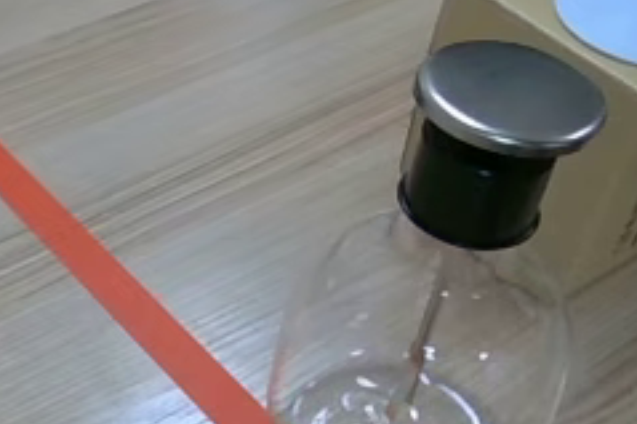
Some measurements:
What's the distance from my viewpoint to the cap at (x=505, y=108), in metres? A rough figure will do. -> The depth is 0.27 metres.
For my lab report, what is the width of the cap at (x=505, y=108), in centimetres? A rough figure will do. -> 4 centimetres, roughly.
